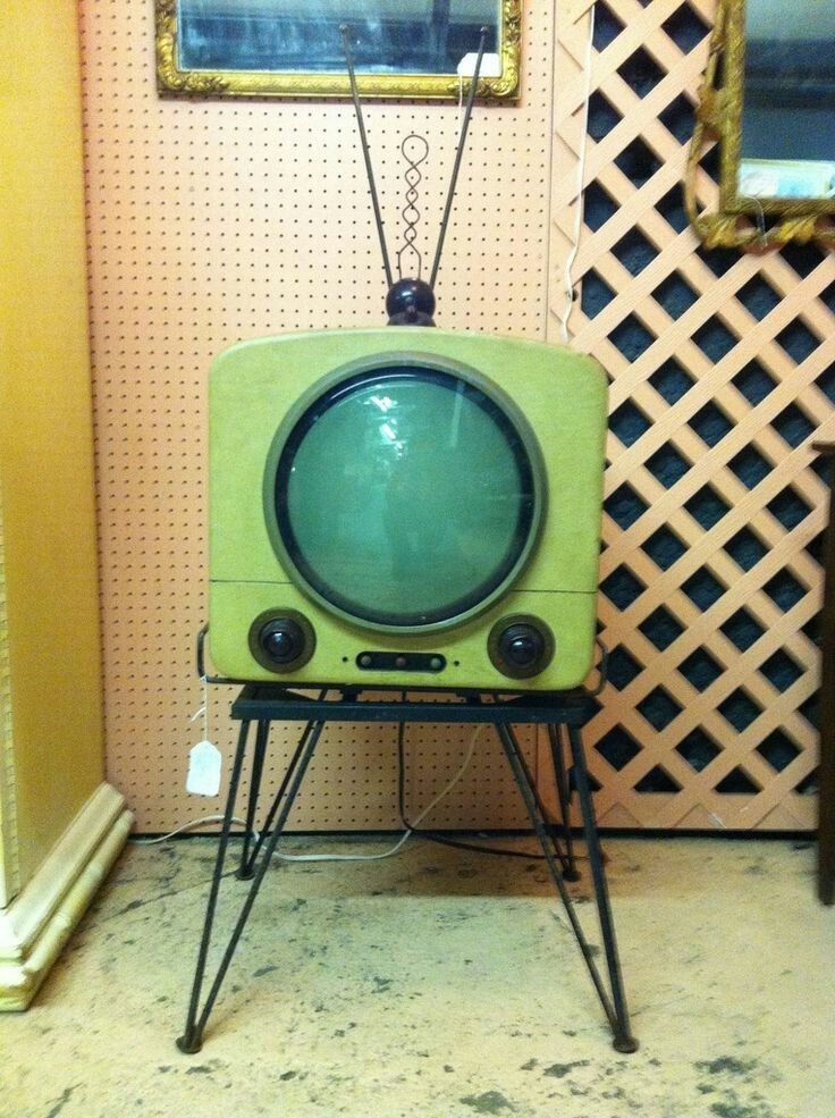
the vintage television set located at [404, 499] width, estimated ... 1.8 feet
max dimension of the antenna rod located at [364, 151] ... 1.4 feet
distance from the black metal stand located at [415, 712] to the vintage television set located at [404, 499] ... 1.0 feet
